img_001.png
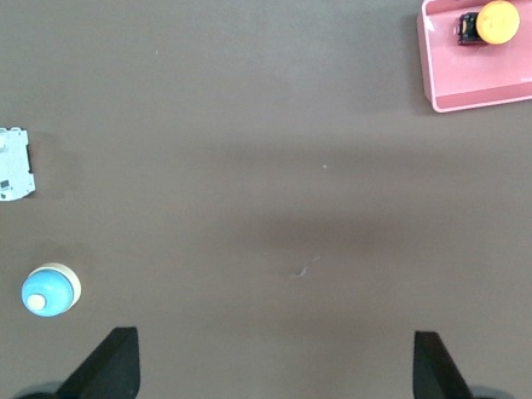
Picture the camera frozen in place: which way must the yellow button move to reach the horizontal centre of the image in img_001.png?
left

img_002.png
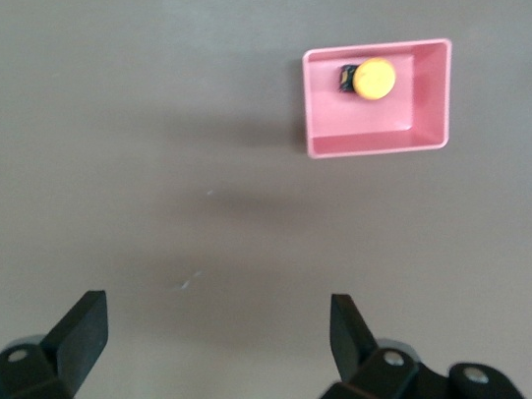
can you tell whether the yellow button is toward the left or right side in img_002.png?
right

